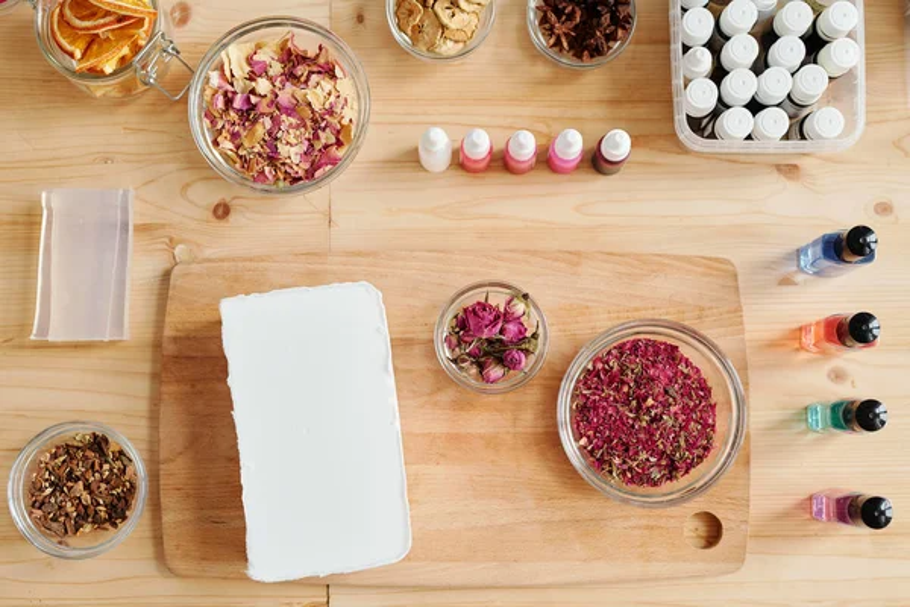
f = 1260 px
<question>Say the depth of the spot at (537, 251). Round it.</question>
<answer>86 cm</answer>
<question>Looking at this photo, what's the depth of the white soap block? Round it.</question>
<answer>81 cm</answer>
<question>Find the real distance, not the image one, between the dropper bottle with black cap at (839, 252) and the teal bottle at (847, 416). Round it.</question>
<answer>11 cm</answer>
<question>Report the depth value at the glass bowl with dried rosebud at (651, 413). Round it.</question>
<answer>82 cm</answer>
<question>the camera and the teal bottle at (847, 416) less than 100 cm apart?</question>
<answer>yes</answer>
